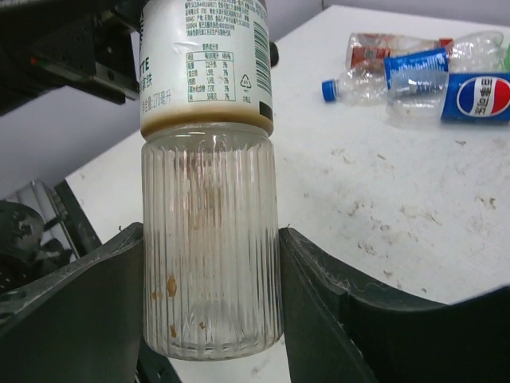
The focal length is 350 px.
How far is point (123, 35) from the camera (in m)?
0.22
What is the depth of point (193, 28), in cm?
12.3
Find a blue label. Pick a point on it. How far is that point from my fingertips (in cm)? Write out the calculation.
Where the fingertips would meet: at (213, 233), depth ≈ 14.9 cm
Blue label: at (482, 93), depth ≈ 39.8 cm
Ahead = object depth - fingertip depth = 39.8 - 14.9 = 24.9 cm
Right of the fingertips ≈ 30.9 cm
Down from the fingertips ≈ -13.1 cm
Total distance = √(ahead² + right² + down²) = √(24.9² + 30.9² + (-13.1)²) = 41.8 cm
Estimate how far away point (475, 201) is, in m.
0.36
